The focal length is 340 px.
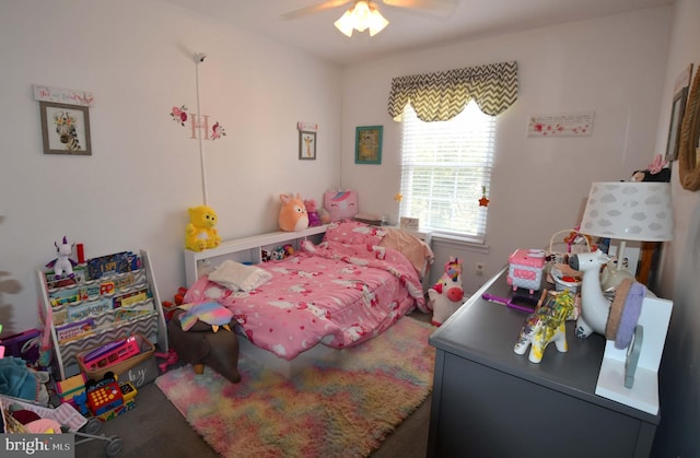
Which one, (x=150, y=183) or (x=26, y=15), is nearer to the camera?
(x=26, y=15)

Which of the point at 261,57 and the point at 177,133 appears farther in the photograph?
the point at 261,57

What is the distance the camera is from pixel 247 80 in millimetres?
2973

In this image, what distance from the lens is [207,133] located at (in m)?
2.73

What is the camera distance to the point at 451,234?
3.38 metres

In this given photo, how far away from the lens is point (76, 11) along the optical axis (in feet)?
6.58

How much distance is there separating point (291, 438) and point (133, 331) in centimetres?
125

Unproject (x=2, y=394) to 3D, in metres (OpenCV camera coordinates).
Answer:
(-1.41, 0.67, 1.38)

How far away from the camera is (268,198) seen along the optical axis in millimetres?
3322

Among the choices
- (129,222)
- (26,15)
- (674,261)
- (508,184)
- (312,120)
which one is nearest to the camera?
(674,261)

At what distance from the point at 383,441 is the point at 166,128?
2475mm

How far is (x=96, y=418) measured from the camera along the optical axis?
1.74 metres

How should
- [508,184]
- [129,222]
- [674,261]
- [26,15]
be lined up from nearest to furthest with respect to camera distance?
[674,261]
[26,15]
[129,222]
[508,184]

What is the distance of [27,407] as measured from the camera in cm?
129

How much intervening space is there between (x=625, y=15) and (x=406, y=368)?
290 cm

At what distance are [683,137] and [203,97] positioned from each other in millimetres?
2834

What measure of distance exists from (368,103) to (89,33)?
2.44 meters

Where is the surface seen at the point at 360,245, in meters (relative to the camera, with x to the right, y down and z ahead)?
(0.10, 0.16, 3.32)

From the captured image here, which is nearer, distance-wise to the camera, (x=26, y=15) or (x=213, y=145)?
(x=26, y=15)

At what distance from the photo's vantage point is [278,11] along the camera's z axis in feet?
8.24

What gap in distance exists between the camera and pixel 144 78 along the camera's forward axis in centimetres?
234

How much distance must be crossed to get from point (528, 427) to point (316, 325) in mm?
1258

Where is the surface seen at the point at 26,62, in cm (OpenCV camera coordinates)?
(-178, -92, 188)
